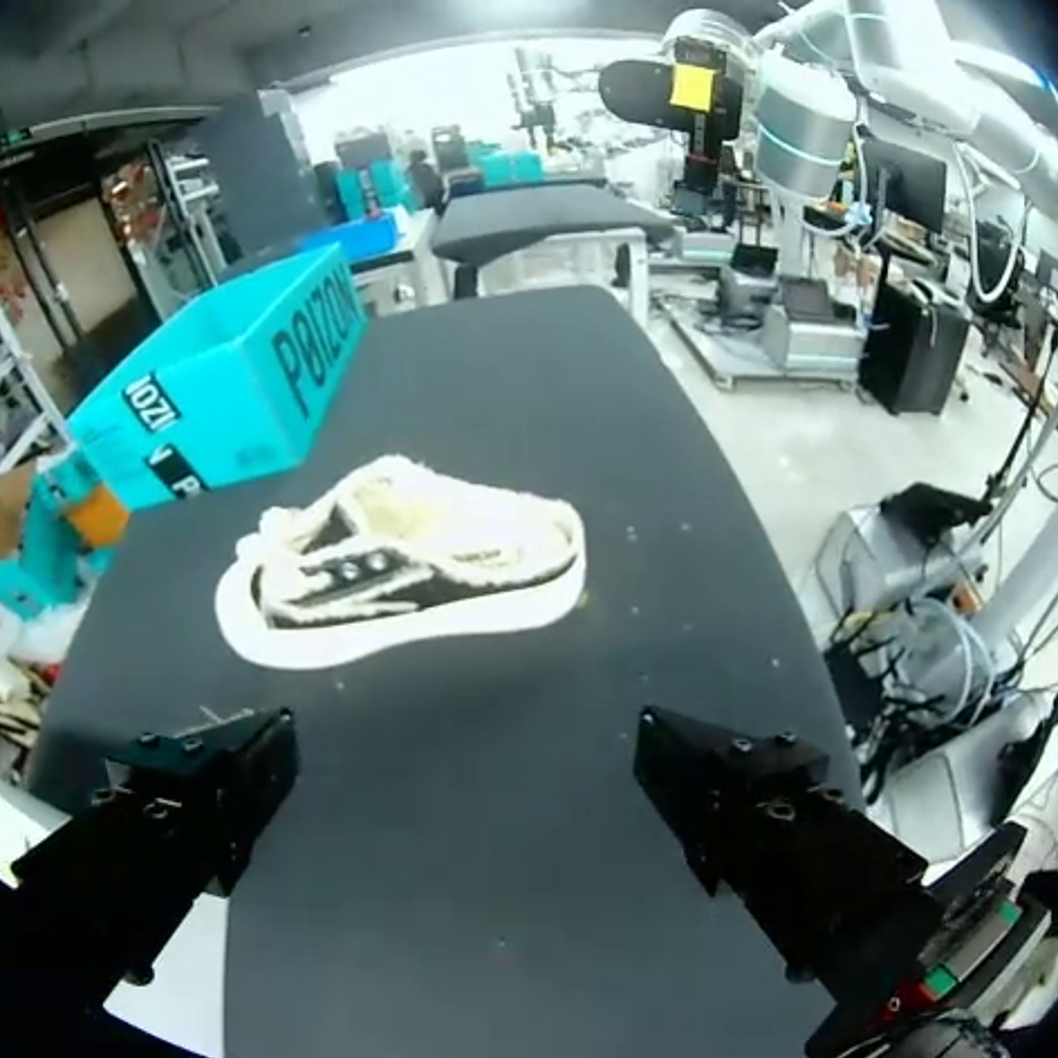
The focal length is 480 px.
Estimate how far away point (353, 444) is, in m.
0.483
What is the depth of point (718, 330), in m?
1.764
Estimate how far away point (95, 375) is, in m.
1.925
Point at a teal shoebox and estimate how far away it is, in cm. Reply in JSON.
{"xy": [218, 402], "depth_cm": 40.4}
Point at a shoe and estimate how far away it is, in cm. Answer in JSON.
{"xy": [409, 554], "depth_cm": 24.5}
